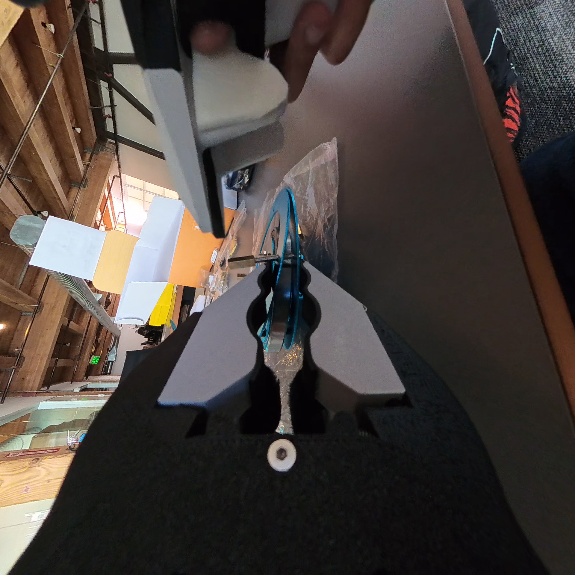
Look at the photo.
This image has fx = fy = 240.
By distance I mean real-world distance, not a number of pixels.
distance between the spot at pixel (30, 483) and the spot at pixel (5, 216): 4.52 m.
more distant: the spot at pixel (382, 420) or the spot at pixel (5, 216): The spot at pixel (5, 216).
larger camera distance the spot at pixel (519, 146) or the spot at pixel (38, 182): The spot at pixel (38, 182).
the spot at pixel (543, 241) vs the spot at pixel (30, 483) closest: The spot at pixel (543, 241).
